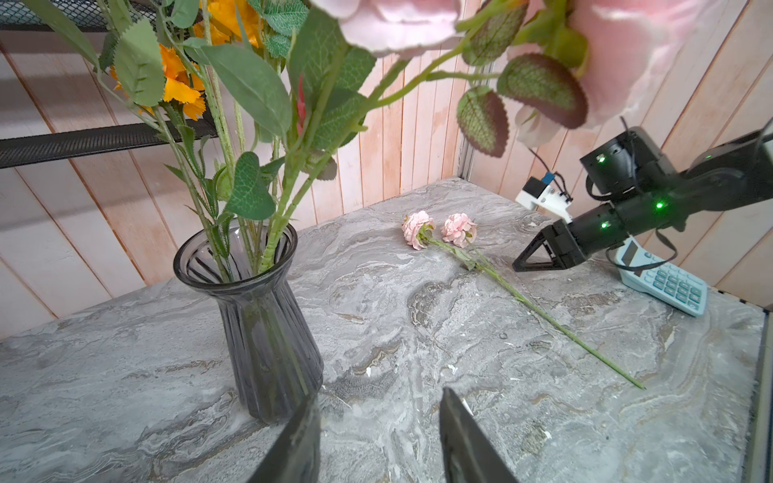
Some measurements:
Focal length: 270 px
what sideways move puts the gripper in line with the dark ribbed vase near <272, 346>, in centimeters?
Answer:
Best guess: 10.5cm to the left.
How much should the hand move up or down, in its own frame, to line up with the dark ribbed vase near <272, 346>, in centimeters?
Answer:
It's 11.3cm down in the gripper's frame.
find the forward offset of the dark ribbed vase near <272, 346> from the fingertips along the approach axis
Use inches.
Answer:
Still 5.2in.
